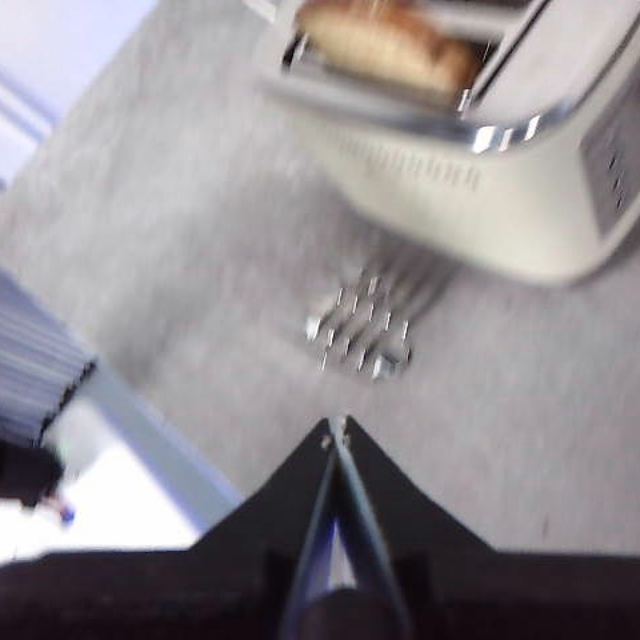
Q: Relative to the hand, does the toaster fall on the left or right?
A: Right
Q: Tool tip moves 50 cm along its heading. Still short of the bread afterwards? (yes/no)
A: No
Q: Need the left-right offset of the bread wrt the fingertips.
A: 2.1 cm right
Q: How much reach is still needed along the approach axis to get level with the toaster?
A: 22.2 cm
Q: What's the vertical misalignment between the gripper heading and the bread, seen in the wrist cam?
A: 9.5 cm up
